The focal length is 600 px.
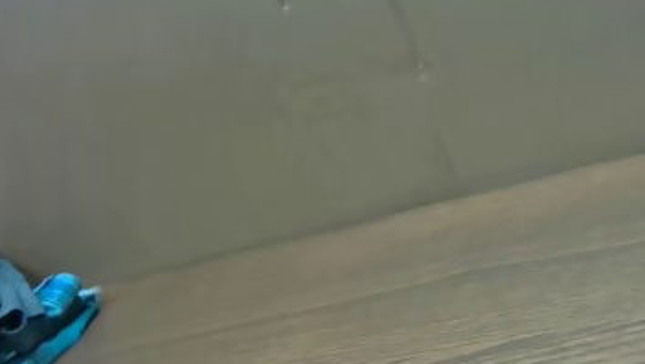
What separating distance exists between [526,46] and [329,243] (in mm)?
292

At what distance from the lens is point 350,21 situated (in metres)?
0.596

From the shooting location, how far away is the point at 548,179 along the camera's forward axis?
602mm

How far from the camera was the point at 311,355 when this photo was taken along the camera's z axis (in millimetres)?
472

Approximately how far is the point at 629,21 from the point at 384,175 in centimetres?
28.9

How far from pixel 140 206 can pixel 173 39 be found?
0.698 feet

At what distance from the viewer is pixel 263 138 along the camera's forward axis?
2.198ft

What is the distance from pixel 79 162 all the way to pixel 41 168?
0.173 ft

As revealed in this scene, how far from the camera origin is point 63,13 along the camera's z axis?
66.0cm

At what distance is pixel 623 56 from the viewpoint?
1.795ft

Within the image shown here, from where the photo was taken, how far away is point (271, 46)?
2.050 feet

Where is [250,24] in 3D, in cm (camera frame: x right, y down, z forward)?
(-6.8, -15.6, 62.0)

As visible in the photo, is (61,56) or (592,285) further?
(61,56)

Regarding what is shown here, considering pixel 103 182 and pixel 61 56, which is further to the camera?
pixel 103 182

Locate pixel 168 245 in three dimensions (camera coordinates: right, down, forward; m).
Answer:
(-0.186, 0.079, 0.762)

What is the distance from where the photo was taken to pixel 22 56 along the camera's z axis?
692 millimetres

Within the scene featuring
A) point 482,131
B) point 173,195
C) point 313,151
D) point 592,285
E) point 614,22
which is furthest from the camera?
point 173,195
